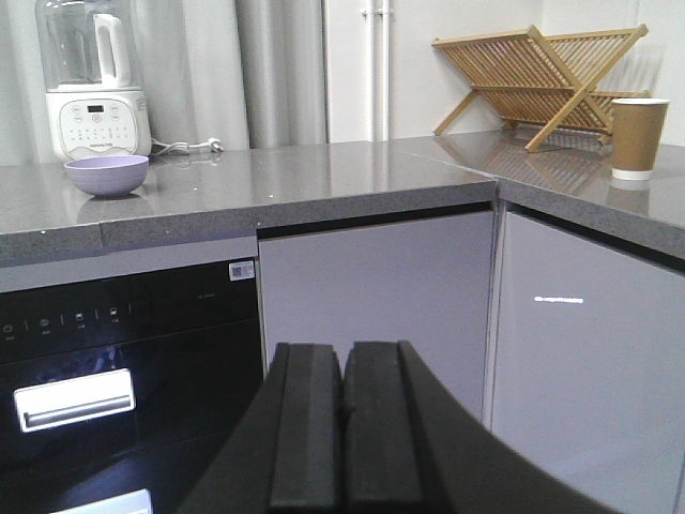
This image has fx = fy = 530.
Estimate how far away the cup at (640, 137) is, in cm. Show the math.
True size ~ 13.7 cm
Edge pixels: (640, 99), (640, 179)
Apparent size = 179 - 99 = 80 px
Depth = focal length * true size / apparent size = 530 * 13.7 / 80 = 90.8 cm
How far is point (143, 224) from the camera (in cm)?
79.2
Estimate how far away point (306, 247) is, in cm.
90.7
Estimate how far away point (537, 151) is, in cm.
125.1
